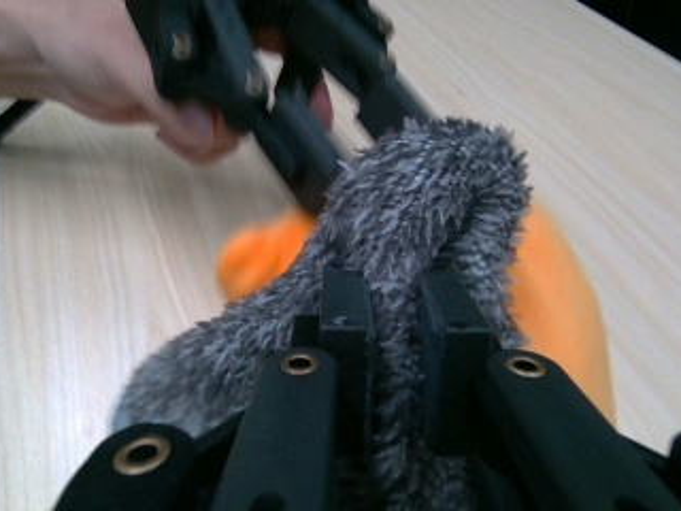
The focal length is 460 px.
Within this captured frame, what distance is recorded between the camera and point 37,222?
25.7 cm

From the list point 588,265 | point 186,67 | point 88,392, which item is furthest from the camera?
point 588,265

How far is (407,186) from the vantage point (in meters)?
0.093

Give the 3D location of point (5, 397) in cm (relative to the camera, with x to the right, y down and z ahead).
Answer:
(-14.2, 6.0, 19.4)

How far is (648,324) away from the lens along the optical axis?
0.250 m

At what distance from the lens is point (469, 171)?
98mm

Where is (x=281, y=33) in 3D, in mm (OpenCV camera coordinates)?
(-24, -90, 187)

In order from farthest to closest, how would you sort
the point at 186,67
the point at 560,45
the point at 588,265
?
the point at 560,45
the point at 588,265
the point at 186,67

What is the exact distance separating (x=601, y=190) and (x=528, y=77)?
5.83 inches

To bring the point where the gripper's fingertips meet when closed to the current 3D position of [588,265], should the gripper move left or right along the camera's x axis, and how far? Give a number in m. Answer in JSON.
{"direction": "right", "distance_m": 0.139}

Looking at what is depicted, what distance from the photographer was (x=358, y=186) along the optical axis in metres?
0.097

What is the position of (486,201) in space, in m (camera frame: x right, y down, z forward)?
(0.032, -0.012, 0.101)

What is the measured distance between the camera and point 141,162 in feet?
0.973

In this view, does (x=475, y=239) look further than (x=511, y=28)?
No

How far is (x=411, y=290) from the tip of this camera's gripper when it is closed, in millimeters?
27

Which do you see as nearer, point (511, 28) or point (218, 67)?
point (218, 67)

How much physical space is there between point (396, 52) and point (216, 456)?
1.384ft

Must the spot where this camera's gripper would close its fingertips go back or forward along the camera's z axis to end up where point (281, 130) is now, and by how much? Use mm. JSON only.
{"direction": "forward", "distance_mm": 27}

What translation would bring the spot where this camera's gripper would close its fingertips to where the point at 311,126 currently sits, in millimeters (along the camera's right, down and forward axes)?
(-16, -43, 20)

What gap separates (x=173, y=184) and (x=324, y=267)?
8.88 inches

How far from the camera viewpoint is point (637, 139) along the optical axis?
0.366 metres

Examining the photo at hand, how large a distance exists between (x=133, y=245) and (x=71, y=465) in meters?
0.114

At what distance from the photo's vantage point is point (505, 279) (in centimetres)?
9.5

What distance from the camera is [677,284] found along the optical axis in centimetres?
27.1

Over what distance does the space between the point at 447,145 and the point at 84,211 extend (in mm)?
239

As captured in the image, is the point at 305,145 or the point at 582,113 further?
the point at 582,113
